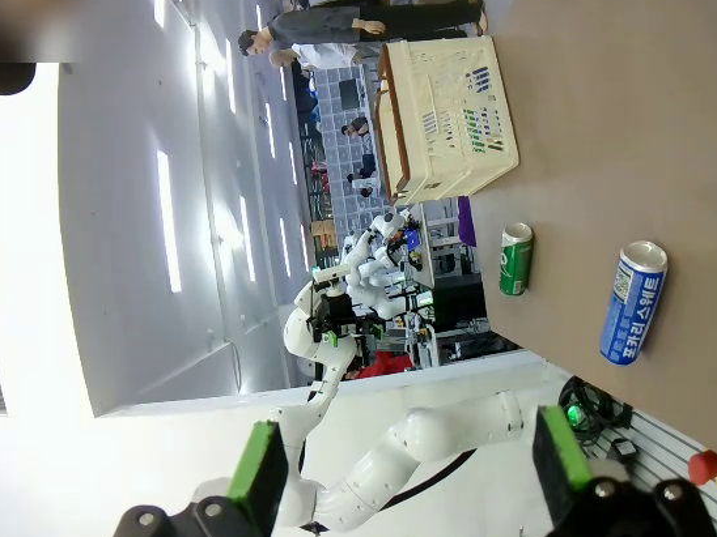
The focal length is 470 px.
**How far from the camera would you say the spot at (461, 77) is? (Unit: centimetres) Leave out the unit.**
77.0

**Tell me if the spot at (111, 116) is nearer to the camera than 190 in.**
yep

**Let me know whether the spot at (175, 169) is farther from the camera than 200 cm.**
yep

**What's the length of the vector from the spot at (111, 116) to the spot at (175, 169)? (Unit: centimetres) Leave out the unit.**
82.8

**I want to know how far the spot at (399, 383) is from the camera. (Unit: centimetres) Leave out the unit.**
184.2

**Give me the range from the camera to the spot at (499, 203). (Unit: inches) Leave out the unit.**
36.4

